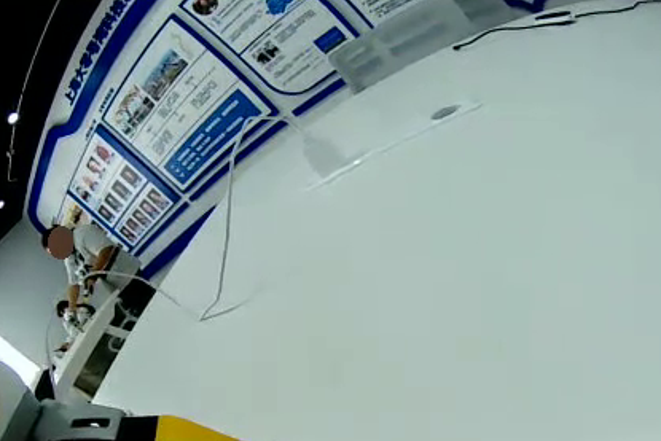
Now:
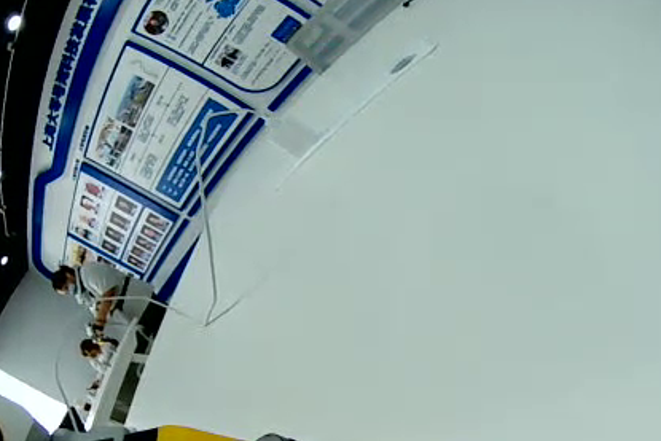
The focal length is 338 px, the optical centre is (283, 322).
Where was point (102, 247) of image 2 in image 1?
[98, 212]
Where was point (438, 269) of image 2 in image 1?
[450, 328]
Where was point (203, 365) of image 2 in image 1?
[193, 358]
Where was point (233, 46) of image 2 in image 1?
[273, 44]
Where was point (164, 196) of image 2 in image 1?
[170, 175]
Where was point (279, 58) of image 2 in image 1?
[316, 65]
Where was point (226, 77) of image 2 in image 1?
[259, 72]
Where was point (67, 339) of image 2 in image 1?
[46, 297]
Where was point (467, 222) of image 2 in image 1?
[483, 291]
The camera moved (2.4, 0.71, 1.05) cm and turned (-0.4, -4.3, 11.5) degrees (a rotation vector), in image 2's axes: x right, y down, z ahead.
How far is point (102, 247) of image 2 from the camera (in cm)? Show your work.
Same point in image 1: (98, 212)
Lens distortion: too large to triangulate
Estimated depth ≈ 316.1 cm
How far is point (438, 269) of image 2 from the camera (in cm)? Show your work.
Same point in image 1: (450, 328)
Lens distortion: too large to triangulate
Estimated depth ≈ 13.3 cm
